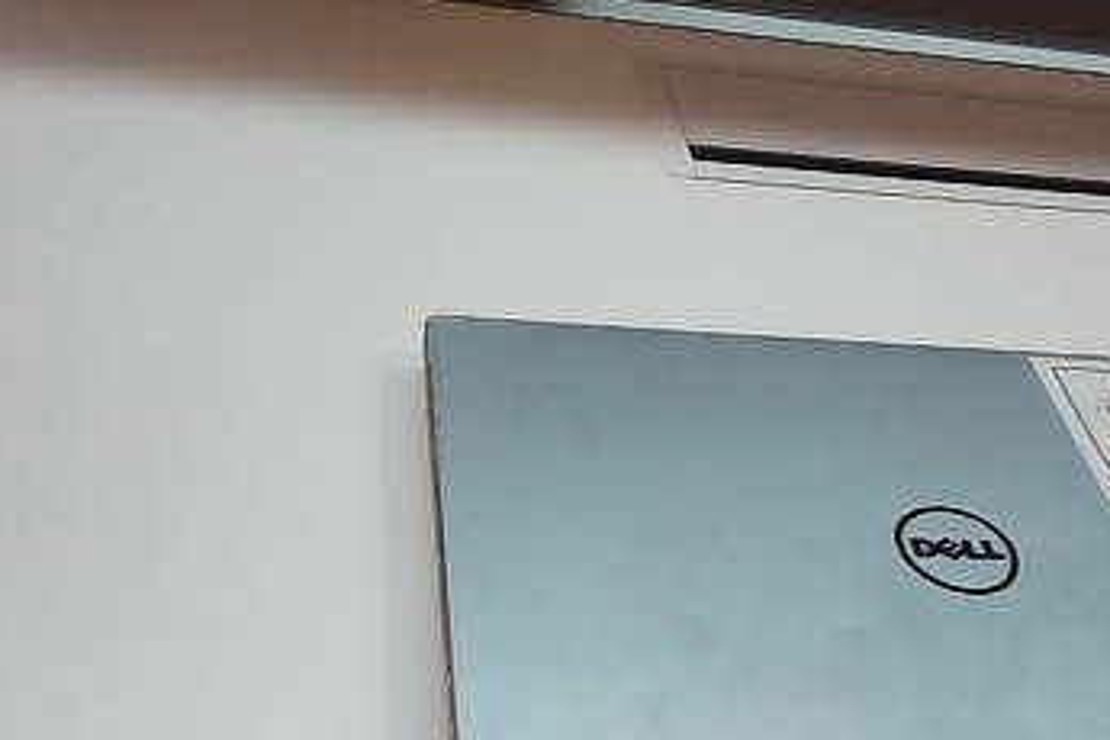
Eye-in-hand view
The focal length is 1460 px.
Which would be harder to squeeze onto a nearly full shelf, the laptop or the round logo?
the laptop
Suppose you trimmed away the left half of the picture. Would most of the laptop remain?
yes
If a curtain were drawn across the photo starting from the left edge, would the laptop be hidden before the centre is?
no
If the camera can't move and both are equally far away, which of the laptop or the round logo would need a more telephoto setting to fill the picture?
the round logo
